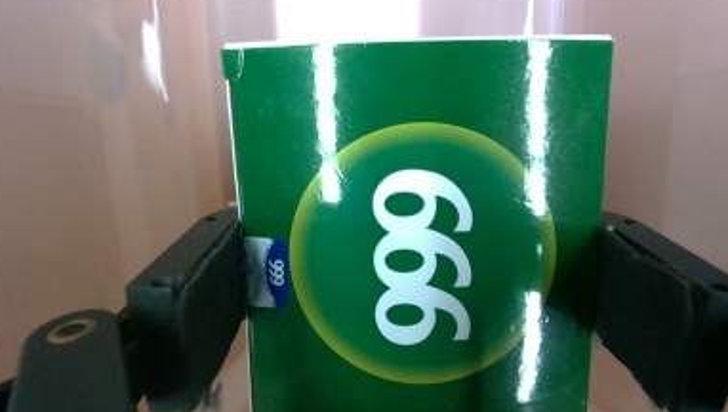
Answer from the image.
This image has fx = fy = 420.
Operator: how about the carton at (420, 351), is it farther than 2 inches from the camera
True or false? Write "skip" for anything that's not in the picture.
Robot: true
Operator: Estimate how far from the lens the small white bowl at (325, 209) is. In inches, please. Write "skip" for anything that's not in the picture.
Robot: skip
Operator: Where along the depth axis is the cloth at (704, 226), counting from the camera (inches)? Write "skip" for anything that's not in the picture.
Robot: skip
